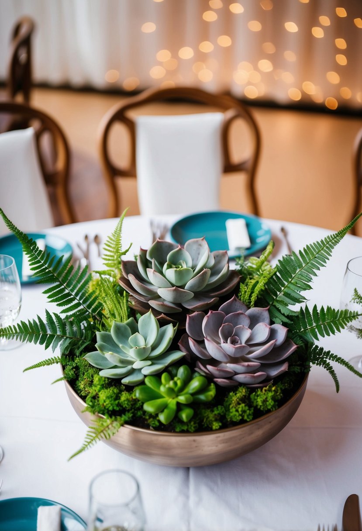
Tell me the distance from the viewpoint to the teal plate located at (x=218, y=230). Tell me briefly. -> Somewhere near 191 cm.
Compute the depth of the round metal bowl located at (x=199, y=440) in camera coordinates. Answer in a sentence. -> The depth is 121 cm.
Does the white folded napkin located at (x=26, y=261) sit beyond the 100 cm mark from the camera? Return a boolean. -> true
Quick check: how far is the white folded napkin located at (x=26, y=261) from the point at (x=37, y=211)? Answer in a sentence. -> That's roughly 48 cm.
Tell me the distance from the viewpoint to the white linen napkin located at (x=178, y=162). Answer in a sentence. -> Its depth is about 229 cm.
